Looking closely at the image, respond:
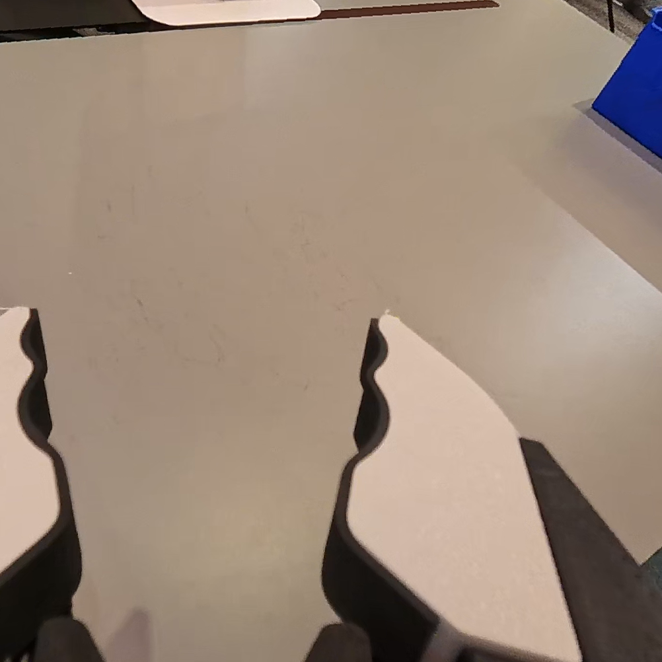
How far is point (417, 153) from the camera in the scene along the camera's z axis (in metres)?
0.537

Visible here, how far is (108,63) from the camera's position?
0.459m

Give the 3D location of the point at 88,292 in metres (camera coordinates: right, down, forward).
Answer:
(-0.154, -0.024, 0.309)

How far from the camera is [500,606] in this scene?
0.068 m

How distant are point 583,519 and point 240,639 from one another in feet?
0.667

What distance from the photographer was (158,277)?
33.8cm

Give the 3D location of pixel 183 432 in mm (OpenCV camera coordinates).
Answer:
(-83, 56, 281)

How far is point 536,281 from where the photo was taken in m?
0.476

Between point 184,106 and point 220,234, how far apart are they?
0.512 ft

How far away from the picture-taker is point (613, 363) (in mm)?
448

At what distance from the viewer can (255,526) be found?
0.875 feet

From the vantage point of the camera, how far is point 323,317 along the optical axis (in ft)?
1.214

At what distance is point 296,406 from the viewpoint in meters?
0.320

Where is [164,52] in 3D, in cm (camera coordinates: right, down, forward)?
(-16.4, -26.8, 49.9)
